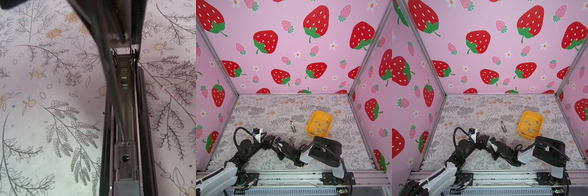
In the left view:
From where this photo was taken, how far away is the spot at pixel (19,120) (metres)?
0.190 metres
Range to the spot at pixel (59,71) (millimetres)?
216 millimetres
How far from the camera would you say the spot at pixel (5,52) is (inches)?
10.9 inches
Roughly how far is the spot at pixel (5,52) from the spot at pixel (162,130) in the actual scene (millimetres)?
230 millimetres
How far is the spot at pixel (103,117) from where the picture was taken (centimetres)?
15.9 centimetres
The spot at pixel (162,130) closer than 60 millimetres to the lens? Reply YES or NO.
NO
